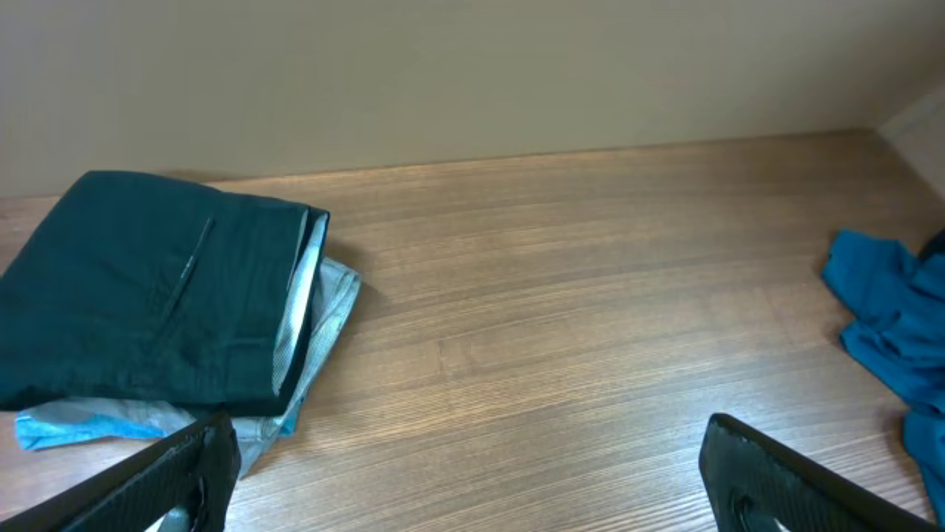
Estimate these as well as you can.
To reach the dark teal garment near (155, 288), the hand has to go left.
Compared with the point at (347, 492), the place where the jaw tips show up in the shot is higher.
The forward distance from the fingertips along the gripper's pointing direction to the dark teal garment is 12.2 inches.
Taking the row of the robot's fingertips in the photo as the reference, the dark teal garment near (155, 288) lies above it.
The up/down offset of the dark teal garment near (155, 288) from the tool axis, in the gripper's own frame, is 5.4 inches down.
